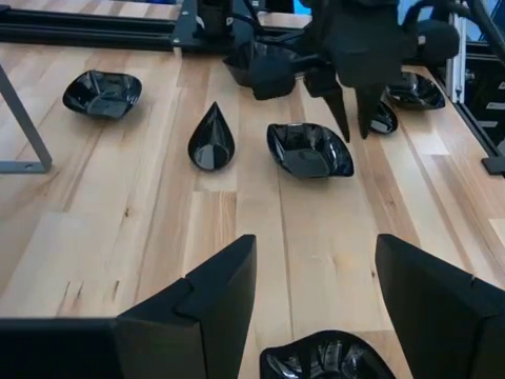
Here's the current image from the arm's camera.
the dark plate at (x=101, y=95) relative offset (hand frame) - left: 23.4 cm; up: 2.7 cm; forward: 32.3 cm
